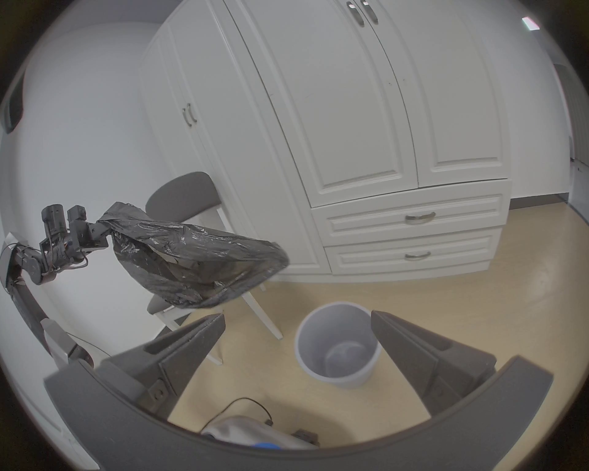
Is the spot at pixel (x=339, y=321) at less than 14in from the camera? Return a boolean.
false
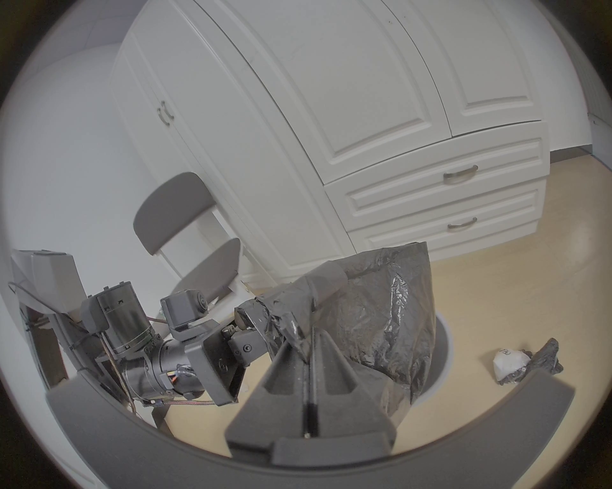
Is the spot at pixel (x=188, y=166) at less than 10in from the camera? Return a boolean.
false
